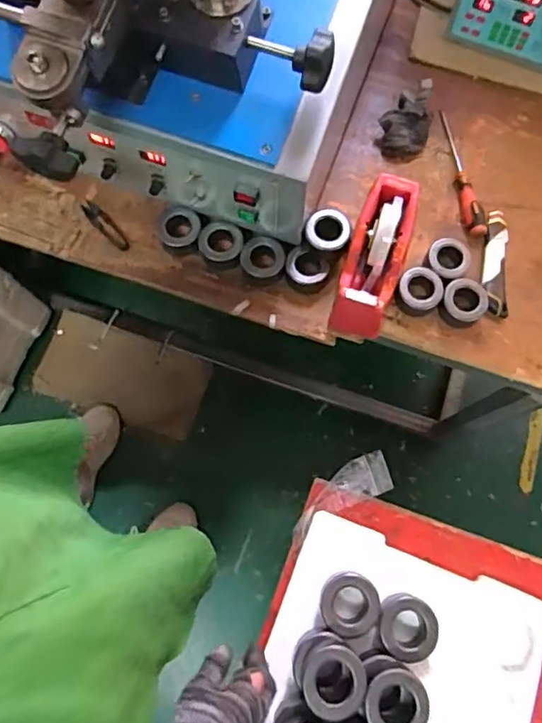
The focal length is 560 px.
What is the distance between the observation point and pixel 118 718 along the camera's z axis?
0.512 m

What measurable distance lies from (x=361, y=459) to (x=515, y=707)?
294 mm

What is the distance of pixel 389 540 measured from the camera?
0.667m

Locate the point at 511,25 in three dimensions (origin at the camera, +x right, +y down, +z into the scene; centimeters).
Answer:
(37.3, -52.1, 80.7)

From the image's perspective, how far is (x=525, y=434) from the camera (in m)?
1.280

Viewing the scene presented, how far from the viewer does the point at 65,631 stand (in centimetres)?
47.8

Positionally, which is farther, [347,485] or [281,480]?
[281,480]

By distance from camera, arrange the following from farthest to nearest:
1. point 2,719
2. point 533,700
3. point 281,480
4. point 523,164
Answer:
point 281,480, point 523,164, point 533,700, point 2,719

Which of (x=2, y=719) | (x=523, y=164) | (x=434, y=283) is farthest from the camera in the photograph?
(x=523, y=164)

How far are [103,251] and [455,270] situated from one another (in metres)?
0.493

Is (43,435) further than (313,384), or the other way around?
(313,384)

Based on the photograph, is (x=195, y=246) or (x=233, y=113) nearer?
(x=233, y=113)

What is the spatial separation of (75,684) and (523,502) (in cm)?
109.2

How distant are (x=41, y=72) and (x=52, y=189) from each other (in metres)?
0.324

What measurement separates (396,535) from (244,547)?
709mm

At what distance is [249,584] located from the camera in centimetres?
127.8

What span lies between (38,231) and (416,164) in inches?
22.19

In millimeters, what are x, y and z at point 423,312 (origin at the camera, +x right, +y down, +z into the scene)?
(214, -71, 763)

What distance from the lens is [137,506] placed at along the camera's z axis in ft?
4.444

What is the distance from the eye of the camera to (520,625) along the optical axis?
2.065ft

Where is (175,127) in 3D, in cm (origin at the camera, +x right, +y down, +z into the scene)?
(-10.8, -27.2, 63.9)

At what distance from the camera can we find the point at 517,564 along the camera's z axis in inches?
25.72

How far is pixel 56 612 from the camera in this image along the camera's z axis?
1.611 feet
